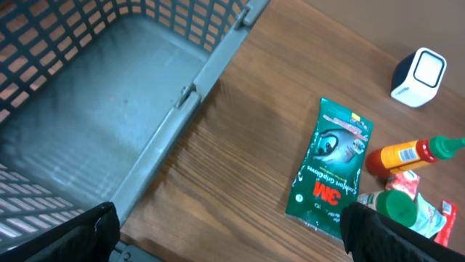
[INFO] the green pouch located at (325, 185) distance along gripper axis (cm): 31
[INFO] lateral gap to the green pouch located at (325, 185) (cm): 18 right
